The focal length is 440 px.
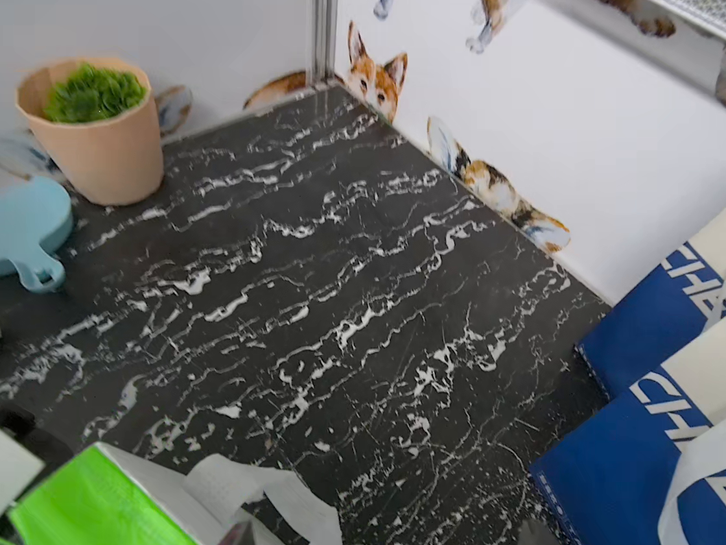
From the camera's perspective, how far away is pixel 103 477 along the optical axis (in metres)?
0.14

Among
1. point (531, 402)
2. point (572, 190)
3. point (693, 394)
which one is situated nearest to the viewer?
point (693, 394)

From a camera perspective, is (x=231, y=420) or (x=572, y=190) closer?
(x=231, y=420)

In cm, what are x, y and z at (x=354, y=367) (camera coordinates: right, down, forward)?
(-0.9, 9.9, 47.6)

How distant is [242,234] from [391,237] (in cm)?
19.5

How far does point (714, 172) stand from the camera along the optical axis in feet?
1.47

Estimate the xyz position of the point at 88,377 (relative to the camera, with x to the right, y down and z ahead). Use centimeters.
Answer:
(-27.0, 9.9, 44.5)

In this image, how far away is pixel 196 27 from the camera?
67.4 centimetres

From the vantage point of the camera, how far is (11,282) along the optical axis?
50.2cm

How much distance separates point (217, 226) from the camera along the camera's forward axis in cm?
57.9

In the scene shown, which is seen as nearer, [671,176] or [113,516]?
[113,516]

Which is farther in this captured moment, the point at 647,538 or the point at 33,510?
the point at 647,538

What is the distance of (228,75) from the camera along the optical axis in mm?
751

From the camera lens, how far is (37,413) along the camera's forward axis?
16.52 inches

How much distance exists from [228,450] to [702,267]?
18.35 inches

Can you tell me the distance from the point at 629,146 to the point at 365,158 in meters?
0.36

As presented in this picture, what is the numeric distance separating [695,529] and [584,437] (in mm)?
91

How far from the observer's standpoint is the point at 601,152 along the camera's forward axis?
0.53 metres

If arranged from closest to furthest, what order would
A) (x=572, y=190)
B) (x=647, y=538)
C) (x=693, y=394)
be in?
(x=693, y=394) → (x=647, y=538) → (x=572, y=190)

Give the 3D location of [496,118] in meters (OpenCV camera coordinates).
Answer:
(0.193, -0.204, 0.624)

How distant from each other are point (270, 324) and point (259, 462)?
0.14 m

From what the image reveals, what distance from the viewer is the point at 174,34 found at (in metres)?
0.66

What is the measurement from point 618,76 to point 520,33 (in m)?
0.13
